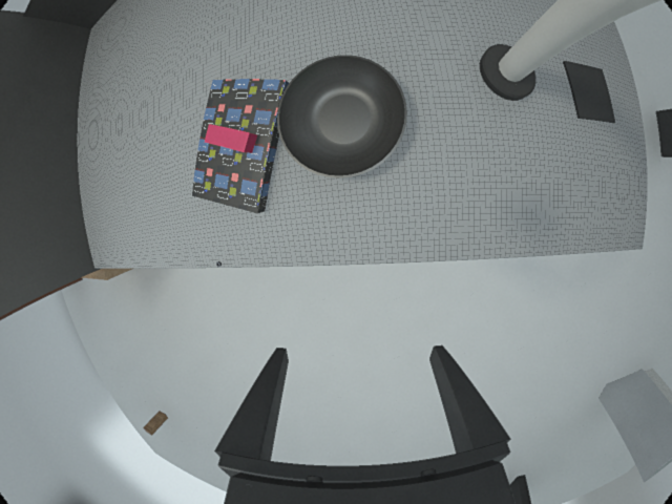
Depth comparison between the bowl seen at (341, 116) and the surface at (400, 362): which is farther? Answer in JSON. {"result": "surface at (400, 362)"}
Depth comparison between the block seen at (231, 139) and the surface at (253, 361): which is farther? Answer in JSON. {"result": "surface at (253, 361)"}
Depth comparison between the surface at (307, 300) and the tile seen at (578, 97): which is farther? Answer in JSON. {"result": "surface at (307, 300)"}
